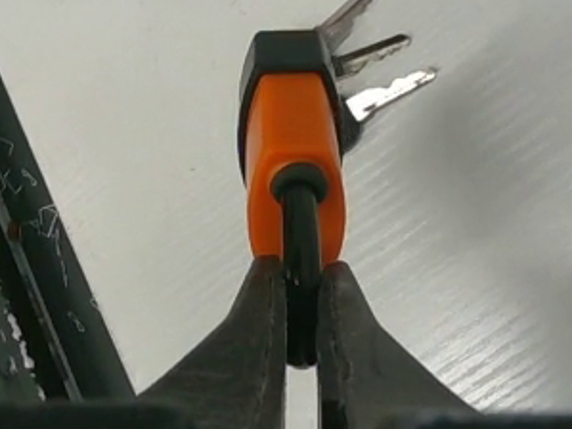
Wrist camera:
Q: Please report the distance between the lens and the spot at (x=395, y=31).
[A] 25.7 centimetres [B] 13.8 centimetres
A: [A] 25.7 centimetres
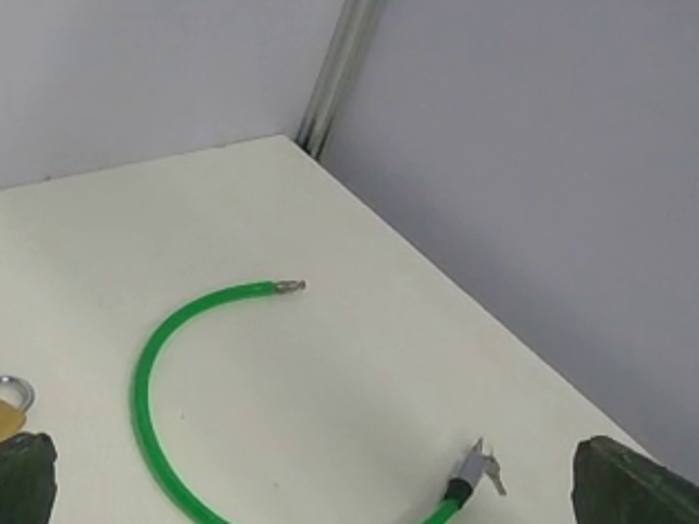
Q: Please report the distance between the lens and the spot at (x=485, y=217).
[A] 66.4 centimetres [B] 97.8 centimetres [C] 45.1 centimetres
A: [B] 97.8 centimetres
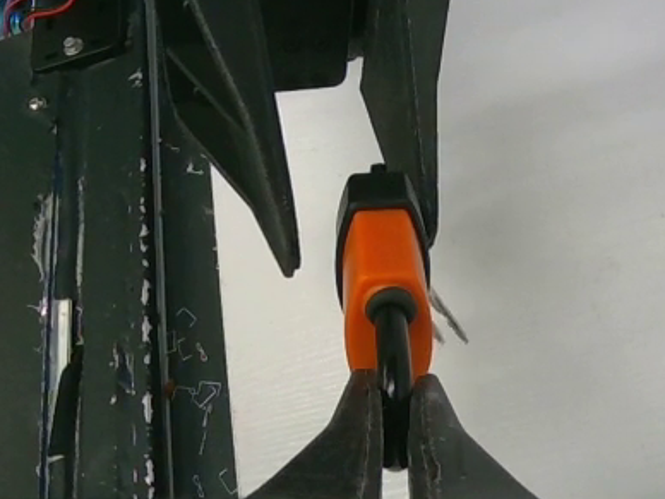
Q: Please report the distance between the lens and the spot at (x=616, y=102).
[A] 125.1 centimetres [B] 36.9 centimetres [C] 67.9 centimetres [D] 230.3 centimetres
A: [B] 36.9 centimetres
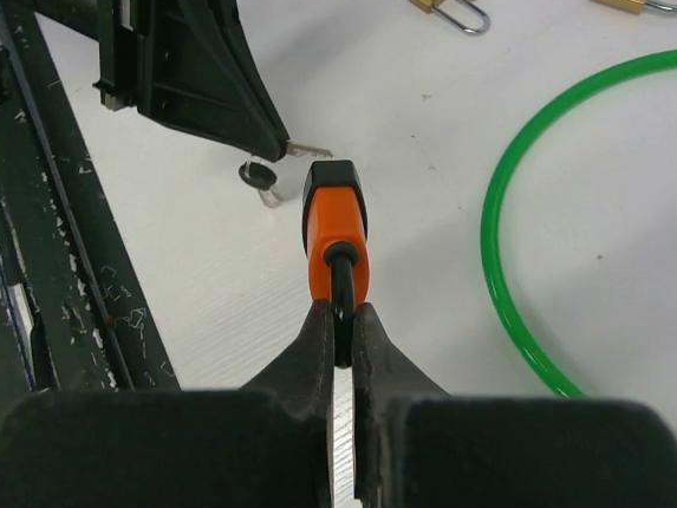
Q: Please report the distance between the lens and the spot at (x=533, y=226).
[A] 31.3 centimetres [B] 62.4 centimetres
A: [A] 31.3 centimetres
